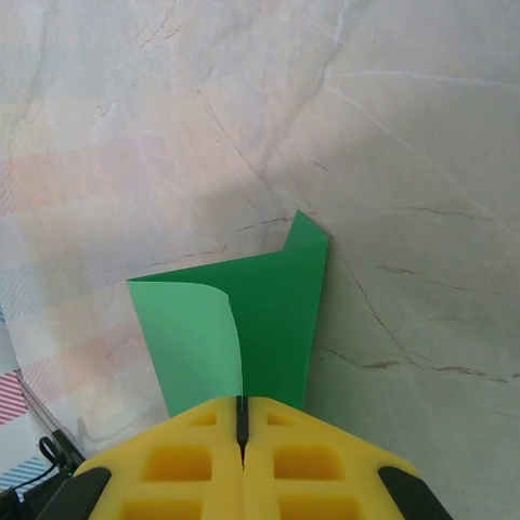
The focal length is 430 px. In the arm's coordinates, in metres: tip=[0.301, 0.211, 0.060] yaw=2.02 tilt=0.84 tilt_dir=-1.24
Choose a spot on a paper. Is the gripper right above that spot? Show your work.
Paper: at (271, 287)
Going straight down, the gripper lands at: (374, 335)
Gap right in the image ≈ -0.019 m
Gap up in the image ≈ 0.017 m
Image right, in the arm's axes = (cos(yaw), sin(yaw)) = (cos(2.02), sin(2.02)) = (-0.434, 0.901)
Image up, in the arm's axes = (-sin(yaw), cos(yaw)) = (-0.901, -0.434)
Move = gap right × image right + gap up × image up = -0.019 × (-0.434, 0.901) + 0.017 × (-0.901, -0.434) = (-0.007, -0.024) m
Goal = tip + move = (0.301, 0.211) + (-0.007, -0.024) = (0.294, 0.187) m
Distance to move = √((-0.007)² + (-0.024)²) = 0.025 m
Lined up (within 0.02 m)? 0.025 ≥ 0.02, so no
